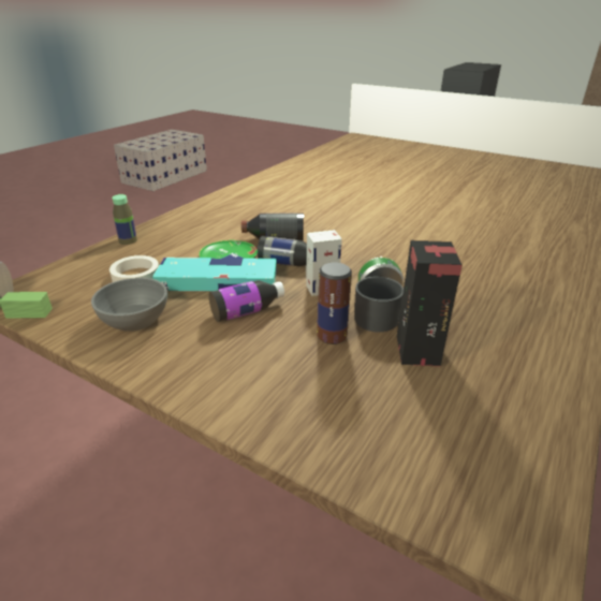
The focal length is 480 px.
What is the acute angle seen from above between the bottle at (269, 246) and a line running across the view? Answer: 15 degrees
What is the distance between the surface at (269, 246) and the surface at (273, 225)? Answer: 4.2 inches
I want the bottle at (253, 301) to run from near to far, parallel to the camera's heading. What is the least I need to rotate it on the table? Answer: 62 degrees
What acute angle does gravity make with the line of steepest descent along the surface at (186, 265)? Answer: 90 degrees
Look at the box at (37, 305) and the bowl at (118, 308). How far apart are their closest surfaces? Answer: 4.0 inches
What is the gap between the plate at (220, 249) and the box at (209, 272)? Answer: 0.3 inches
